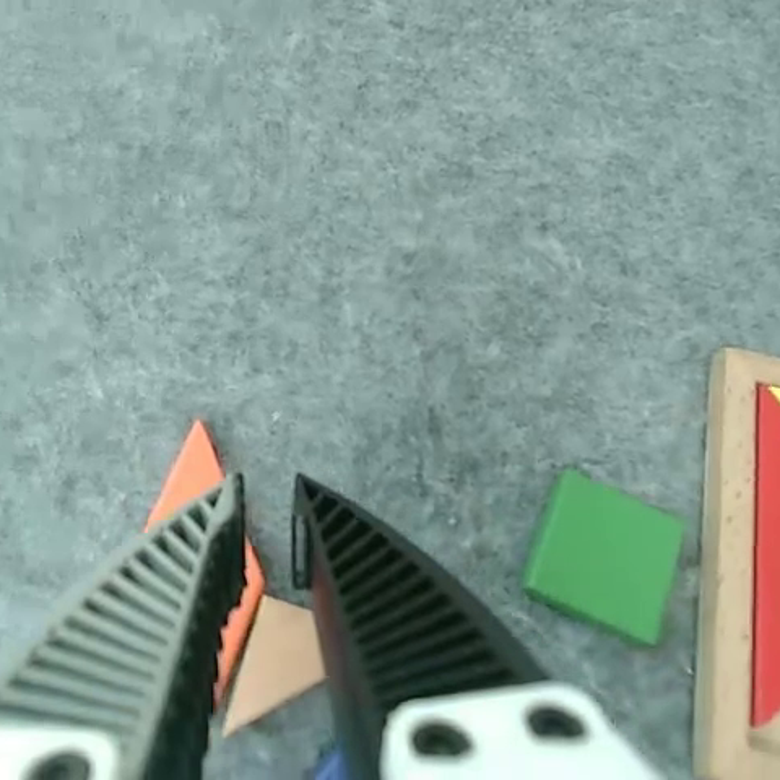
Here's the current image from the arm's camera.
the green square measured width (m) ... 0.036
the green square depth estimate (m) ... 0.194
